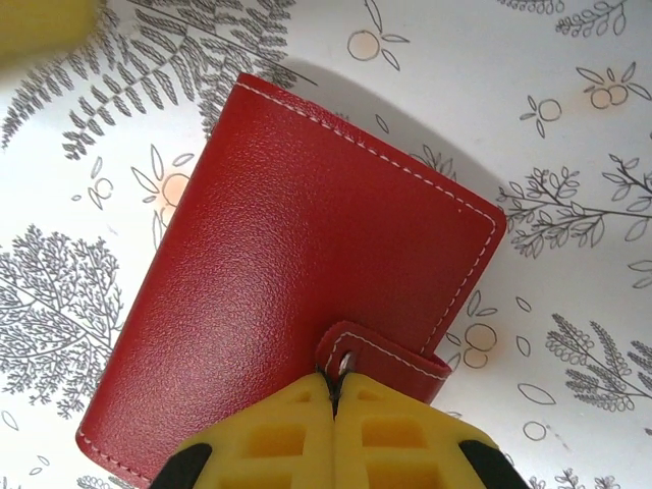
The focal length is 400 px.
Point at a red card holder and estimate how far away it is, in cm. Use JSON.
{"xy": [316, 247], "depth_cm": 9.6}
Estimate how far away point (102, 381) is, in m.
0.10
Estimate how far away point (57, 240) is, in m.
0.12
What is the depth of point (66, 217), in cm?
12.3
